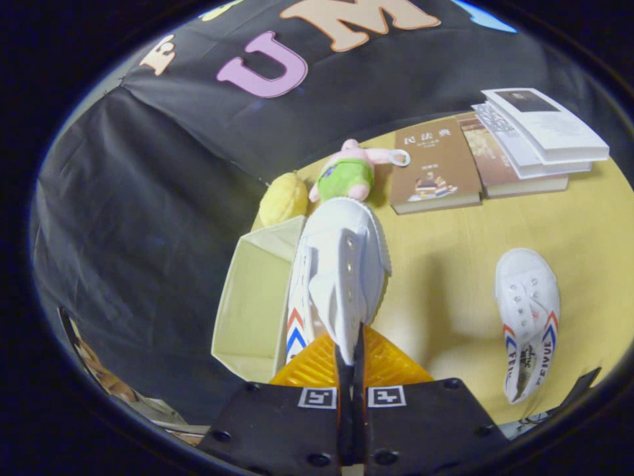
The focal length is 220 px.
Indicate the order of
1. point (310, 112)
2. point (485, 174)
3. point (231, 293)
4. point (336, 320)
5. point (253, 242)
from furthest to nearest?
1. point (310, 112)
2. point (253, 242)
3. point (231, 293)
4. point (485, 174)
5. point (336, 320)

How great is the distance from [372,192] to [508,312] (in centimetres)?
38.7

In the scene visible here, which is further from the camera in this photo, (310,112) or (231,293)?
(310,112)

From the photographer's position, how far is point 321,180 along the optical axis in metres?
0.456

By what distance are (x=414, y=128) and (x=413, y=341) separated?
0.539 meters

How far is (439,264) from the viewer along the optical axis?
29.8cm

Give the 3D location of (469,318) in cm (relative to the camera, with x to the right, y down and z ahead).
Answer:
(20.9, 13.0, 22.7)

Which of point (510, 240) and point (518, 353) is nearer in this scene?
point (518, 353)

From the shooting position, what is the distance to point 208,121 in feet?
2.376

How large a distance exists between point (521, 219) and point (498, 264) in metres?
0.105

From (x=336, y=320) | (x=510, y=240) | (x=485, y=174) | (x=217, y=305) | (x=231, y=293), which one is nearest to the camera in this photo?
(x=336, y=320)

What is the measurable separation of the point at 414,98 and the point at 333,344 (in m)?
0.742

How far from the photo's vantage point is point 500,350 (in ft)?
0.563

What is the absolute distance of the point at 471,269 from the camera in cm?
25.6

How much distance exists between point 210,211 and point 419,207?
0.830 meters

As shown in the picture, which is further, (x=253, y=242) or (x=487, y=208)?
(x=253, y=242)

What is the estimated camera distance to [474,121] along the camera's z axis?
0.319 m

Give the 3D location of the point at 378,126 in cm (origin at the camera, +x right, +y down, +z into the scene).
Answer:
(19.5, -44.7, 63.7)

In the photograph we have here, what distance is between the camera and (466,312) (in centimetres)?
23.5

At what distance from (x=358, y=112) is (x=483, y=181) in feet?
1.734

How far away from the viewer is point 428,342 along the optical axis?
0.836ft

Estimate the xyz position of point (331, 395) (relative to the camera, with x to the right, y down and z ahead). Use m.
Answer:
(0.002, 0.067, 0.061)

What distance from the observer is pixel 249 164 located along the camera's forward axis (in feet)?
3.057
